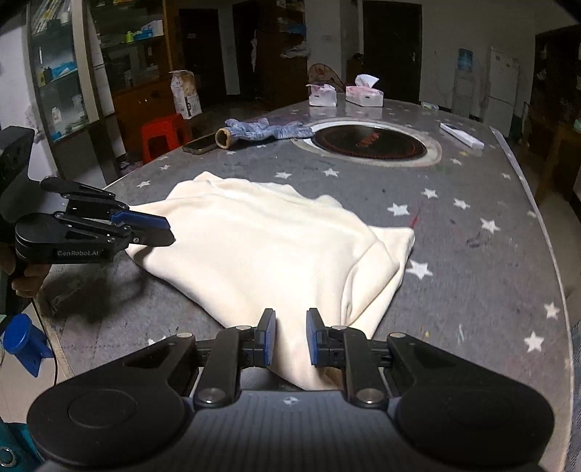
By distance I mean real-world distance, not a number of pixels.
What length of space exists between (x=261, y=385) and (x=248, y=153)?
0.40 m

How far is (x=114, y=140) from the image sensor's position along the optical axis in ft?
5.20

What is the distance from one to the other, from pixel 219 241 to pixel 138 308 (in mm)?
94

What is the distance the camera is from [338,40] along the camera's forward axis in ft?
10.32

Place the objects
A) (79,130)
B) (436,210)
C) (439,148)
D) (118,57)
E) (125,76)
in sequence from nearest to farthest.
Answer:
(436,210) < (439,148) < (79,130) < (118,57) < (125,76)

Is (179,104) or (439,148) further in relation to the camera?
(179,104)

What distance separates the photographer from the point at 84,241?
152mm

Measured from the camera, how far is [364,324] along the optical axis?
16.2 centimetres

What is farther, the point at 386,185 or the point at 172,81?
the point at 172,81

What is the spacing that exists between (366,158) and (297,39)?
4206 millimetres

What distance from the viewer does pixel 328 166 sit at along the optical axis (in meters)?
0.39

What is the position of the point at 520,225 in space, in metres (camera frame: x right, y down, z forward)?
(0.315, -0.036, 0.266)

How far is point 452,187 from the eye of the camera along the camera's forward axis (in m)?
0.34

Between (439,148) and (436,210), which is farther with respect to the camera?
(439,148)

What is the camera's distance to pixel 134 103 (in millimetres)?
1669

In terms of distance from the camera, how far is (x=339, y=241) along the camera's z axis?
214 millimetres

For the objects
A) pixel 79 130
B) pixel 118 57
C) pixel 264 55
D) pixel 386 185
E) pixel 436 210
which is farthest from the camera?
pixel 264 55

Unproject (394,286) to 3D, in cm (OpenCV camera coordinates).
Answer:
(8.0, 2.7, 19.5)

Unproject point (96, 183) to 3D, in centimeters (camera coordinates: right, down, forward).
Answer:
(-147.5, -51.3, 161.9)

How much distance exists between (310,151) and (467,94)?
4688 millimetres

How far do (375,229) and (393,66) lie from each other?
16.288 feet

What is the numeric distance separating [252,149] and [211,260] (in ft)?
1.05

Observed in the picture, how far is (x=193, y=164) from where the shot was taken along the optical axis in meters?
0.44
